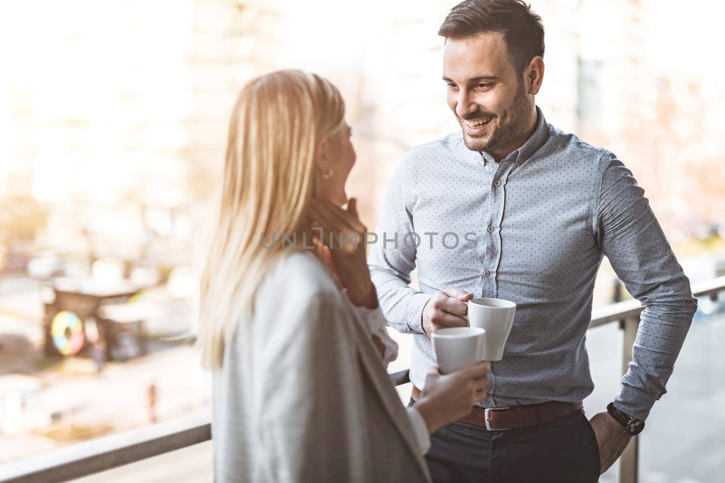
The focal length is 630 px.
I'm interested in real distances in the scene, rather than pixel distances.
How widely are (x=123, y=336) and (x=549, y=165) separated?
4.13 metres

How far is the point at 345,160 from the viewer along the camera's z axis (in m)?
0.79

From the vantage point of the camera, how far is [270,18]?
4598 millimetres

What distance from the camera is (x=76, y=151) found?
465 cm

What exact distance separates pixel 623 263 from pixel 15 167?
4.13m

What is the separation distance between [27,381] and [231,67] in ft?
8.43

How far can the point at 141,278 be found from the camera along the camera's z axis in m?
4.59

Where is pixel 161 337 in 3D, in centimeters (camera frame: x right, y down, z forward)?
(-158, 76, 495)

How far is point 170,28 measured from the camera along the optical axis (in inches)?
180

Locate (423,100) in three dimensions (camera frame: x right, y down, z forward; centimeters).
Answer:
(44, -103, 453)

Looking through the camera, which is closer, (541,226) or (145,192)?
(541,226)

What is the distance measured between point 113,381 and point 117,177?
148cm

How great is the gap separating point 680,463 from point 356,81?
3.39 metres

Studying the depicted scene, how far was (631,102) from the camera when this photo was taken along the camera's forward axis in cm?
678

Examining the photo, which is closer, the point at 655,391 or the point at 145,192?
the point at 655,391

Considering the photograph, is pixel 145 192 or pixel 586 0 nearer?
pixel 145 192

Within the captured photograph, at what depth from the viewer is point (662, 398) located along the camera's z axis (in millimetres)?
2215

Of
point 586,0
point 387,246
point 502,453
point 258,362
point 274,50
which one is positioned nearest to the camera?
point 258,362

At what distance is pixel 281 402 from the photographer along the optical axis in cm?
65

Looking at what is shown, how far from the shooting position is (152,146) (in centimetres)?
459

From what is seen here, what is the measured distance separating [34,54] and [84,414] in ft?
8.25

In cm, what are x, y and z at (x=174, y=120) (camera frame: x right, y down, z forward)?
(-137, -88, 456)

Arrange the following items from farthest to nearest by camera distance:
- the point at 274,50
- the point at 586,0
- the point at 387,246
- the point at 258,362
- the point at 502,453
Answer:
1. the point at 586,0
2. the point at 274,50
3. the point at 387,246
4. the point at 502,453
5. the point at 258,362
